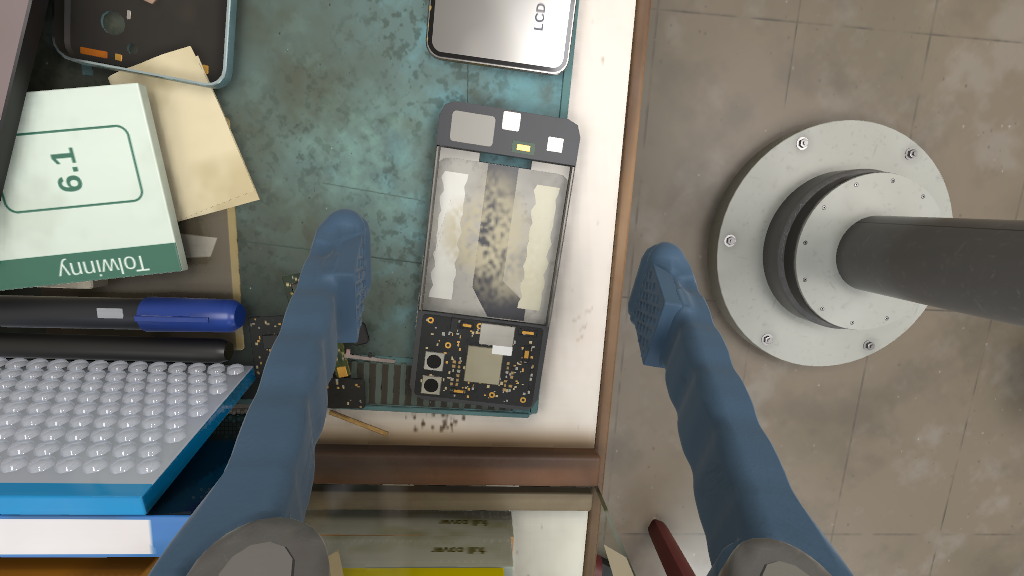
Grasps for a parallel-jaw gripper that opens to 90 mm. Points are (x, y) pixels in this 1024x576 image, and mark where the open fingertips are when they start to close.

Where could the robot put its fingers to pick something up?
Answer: [[407, 261], [569, 279]]

